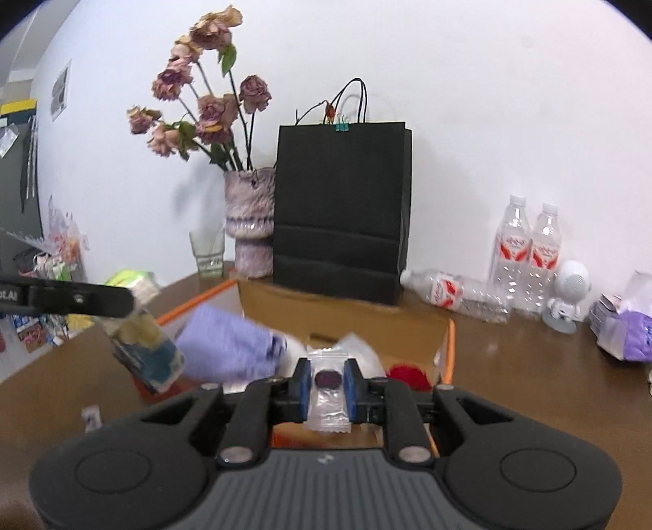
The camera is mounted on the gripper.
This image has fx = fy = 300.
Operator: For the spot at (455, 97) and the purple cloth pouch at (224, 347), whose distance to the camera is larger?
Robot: The spot at (455, 97).
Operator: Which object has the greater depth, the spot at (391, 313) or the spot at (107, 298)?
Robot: The spot at (391, 313).
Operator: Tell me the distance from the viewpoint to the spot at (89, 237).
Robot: 47.7 in.
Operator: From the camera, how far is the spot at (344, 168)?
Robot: 19.8 in.
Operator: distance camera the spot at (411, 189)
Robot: 22.5 in.
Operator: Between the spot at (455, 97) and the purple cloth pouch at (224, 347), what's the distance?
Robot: 23.2 in.
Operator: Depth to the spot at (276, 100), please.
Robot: 23.8 in.
